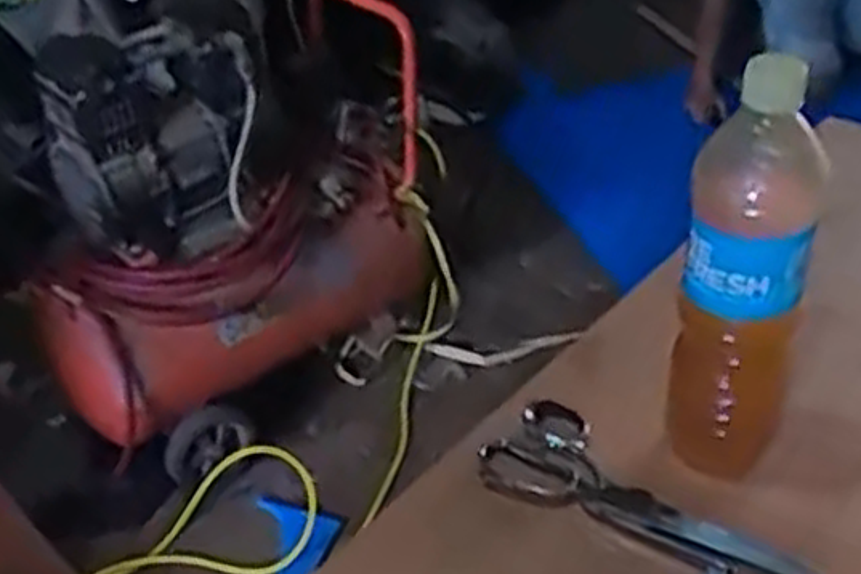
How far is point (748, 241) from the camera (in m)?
0.63
